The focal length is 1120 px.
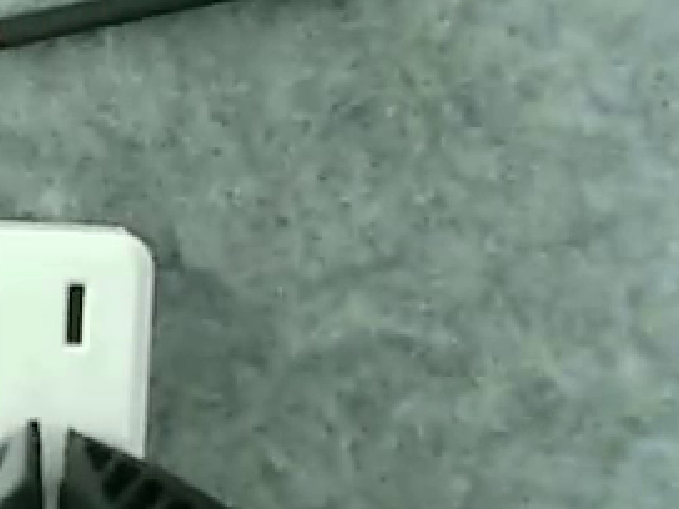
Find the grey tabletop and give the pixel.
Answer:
[662,485]

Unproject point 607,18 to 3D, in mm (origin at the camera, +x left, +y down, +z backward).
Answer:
(-34, -31, -154)

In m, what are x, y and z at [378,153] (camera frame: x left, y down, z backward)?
(-0.005, -0.013, -0.148)

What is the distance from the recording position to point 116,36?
0.455ft

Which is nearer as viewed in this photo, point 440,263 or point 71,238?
point 71,238

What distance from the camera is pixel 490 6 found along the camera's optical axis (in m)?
0.150

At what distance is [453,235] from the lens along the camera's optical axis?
15.1 centimetres

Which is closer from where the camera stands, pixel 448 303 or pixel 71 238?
pixel 71 238

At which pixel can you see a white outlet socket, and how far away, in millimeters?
(16, 318), 123 millimeters

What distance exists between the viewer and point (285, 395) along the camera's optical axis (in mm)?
146

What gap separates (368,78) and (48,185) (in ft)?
0.141

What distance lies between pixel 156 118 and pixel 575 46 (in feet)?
0.182

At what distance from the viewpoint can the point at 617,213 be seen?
0.512ft

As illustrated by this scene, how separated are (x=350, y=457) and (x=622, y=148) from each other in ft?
0.177

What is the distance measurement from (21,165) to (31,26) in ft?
0.056

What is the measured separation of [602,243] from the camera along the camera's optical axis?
6.13 inches

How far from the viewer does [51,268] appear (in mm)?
124

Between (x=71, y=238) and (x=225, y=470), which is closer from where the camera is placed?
(x=71, y=238)

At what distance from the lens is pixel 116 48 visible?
5.46 inches
